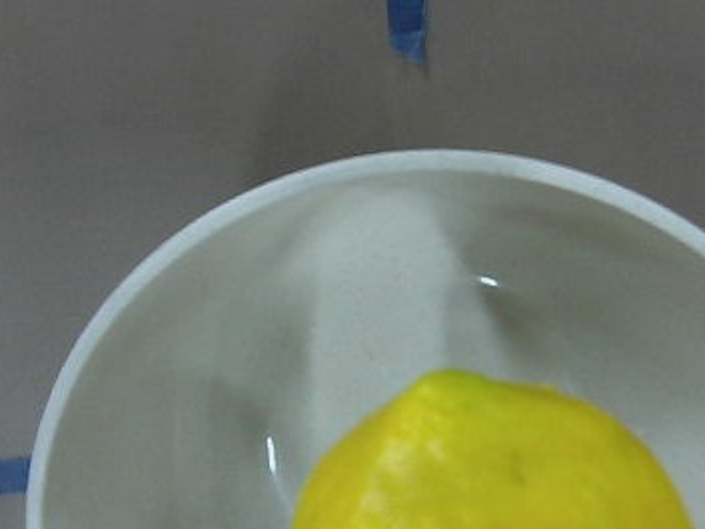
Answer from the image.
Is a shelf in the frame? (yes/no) No
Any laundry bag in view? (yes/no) No
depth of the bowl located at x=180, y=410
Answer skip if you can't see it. Roughly 213 mm
